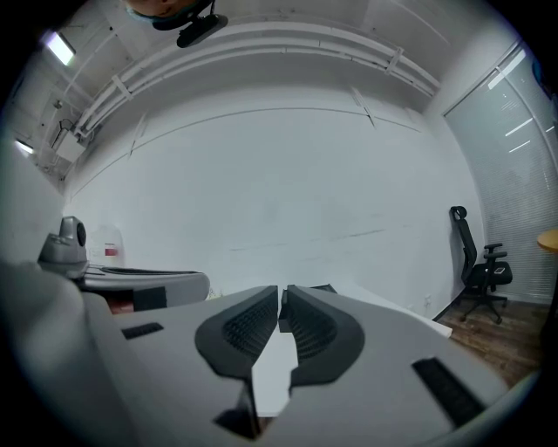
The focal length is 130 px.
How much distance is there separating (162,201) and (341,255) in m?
1.239

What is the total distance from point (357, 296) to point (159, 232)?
1.265 m

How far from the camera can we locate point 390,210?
2.544 feet

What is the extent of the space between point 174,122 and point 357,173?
1628 mm

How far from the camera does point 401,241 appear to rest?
2.447 feet

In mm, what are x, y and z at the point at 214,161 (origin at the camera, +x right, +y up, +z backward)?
(-443, 417, -792)

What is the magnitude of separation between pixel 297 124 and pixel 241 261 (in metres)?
1.029

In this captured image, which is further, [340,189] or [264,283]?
[340,189]

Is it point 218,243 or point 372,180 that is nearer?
point 218,243

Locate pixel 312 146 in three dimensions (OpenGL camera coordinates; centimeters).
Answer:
(22.2, 52.9, -82.6)

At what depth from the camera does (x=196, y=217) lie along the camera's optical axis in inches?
28.94

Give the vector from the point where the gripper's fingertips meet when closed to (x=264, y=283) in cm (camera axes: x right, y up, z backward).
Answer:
(-8.1, -28.4, -58.8)

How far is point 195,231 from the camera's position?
28.47 inches

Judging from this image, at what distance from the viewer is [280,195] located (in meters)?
0.767

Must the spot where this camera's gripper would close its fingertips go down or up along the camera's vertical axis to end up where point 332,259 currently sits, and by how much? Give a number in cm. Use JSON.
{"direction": "down", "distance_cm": 16.2}

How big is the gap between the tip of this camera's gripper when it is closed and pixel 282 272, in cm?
64.0

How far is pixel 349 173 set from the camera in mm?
804

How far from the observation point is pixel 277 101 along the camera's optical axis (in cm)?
89.3

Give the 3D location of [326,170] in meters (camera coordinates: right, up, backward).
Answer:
(0.299, 0.338, -0.801)

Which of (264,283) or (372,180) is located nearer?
(264,283)

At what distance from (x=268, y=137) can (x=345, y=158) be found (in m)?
0.564

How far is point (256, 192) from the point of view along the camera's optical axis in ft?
2.515

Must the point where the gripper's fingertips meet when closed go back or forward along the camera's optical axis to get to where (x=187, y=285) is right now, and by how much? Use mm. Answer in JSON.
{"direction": "back", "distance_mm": 25}

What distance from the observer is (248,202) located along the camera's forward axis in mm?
756

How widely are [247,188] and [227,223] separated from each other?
237 millimetres
